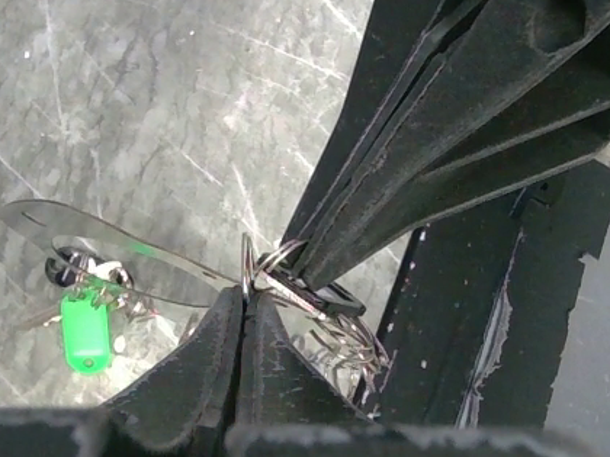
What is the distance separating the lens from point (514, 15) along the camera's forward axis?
0.328 feet

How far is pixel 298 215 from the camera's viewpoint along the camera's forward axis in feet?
0.463

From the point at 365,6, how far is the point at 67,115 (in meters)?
0.205

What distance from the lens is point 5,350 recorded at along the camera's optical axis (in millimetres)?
316

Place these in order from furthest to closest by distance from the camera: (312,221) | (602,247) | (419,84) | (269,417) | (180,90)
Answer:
(602,247) > (180,90) > (312,221) > (419,84) > (269,417)

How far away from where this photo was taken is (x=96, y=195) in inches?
13.56

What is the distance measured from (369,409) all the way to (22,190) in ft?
0.756

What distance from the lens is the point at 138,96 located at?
0.362 meters

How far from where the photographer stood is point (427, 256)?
0.394 m

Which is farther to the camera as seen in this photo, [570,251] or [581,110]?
[570,251]

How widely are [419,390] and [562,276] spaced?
126 mm

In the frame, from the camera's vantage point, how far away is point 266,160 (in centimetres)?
37.7

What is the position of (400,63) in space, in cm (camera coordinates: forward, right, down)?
(11.7, 1.7, -3.1)

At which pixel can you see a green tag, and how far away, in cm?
(83, 328), 31.4 cm

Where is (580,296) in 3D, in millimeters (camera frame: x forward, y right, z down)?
(416, 179, 45)

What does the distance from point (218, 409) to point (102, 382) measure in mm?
271

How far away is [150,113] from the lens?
0.362 m

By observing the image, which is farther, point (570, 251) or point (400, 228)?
point (570, 251)

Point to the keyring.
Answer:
(247, 264)
